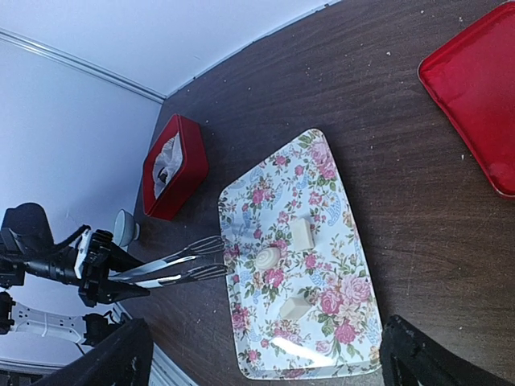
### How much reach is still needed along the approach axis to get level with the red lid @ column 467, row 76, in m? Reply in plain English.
For the fingertips to be even with the red lid @ column 467, row 76, the arm must advance 0.19 metres.

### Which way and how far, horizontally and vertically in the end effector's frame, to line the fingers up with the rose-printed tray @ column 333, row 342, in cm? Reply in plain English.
To center the rose-printed tray @ column 333, row 342 on the tool axis, the gripper moves 8 centimetres right and 17 centimetres down.

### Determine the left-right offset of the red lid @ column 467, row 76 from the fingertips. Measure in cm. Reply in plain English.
The arm's lateral step to align the jaws with the red lid @ column 467, row 76 is 22 centimetres right.

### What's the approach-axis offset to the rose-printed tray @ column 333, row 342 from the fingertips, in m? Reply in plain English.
The approach-axis offset between the TCP and the rose-printed tray @ column 333, row 342 is 0.11 metres.

